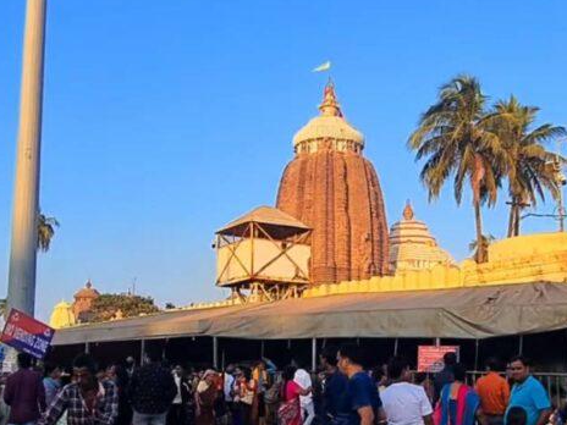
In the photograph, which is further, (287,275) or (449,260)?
(449,260)

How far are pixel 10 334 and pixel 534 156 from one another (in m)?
22.4

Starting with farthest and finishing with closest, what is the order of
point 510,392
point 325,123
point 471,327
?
point 325,123 → point 471,327 → point 510,392

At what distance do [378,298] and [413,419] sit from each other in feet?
43.1

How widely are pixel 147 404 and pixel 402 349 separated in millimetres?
9797

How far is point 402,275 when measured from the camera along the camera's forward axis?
80.8ft

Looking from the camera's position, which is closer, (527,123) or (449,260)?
(527,123)

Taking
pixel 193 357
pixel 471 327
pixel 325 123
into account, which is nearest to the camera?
pixel 471 327

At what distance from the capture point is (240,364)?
21498mm

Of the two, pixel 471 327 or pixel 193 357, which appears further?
pixel 193 357

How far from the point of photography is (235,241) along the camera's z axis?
100ft

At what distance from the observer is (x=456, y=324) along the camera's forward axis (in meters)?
13.9

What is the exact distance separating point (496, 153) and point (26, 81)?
19199 millimetres

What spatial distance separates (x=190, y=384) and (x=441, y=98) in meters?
17.3

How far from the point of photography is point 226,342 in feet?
84.8

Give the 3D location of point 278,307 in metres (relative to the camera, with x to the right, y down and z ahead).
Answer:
(-0.13, 2.59, 21.13)

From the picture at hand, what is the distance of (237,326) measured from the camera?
18.2 metres

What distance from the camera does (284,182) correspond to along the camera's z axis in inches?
2012

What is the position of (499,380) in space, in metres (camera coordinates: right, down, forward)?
(2.64, 2.06, 9.12)

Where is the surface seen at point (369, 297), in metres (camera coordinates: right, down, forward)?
(2.30, 2.27, 20.39)

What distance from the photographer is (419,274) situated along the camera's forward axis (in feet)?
77.6

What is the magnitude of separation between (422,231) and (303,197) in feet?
47.0

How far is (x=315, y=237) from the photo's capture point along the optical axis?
156 feet
